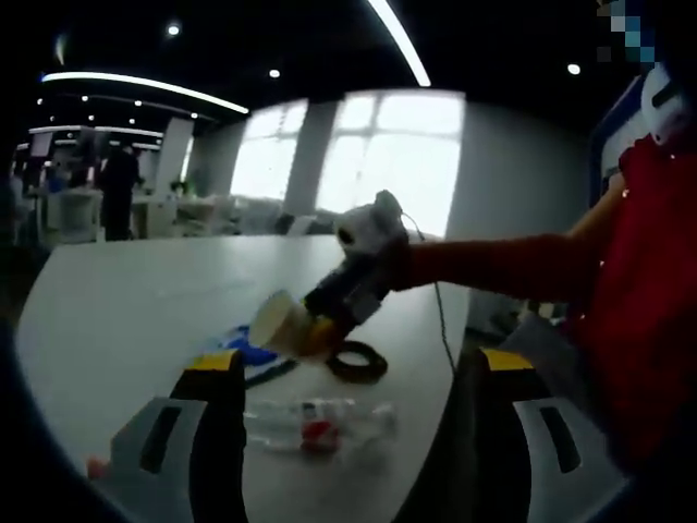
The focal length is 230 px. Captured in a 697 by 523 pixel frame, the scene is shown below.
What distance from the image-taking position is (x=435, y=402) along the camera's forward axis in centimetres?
29.9

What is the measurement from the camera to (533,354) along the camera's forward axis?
216 mm

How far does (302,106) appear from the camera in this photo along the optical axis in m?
3.190

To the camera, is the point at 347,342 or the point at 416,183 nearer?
the point at 347,342

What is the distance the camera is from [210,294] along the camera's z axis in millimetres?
482

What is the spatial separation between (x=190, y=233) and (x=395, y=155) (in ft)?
9.365

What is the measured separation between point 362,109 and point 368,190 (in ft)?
3.928

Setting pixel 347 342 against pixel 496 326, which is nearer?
pixel 347 342

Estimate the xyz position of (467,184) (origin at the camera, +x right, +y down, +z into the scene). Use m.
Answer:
(1.166, -0.752, 2.168)

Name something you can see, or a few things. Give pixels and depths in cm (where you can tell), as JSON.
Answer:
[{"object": "blue-and-clear flat package", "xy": [256, 354]}, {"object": "crushed clear plastic bottle", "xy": [321, 423]}, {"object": "cup", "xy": [281, 324], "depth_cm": 20.6}]

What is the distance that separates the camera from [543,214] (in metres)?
1.773

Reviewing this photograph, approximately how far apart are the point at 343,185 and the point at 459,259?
9.340 ft

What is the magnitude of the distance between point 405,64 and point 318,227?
100.88 inches

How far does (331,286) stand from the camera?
0.294 metres

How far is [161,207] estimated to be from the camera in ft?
6.957

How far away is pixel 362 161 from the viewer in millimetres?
2801

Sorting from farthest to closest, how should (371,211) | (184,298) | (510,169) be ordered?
(510,169)
(184,298)
(371,211)

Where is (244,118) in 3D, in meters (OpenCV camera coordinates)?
(-2.467, -3.002, 3.950)
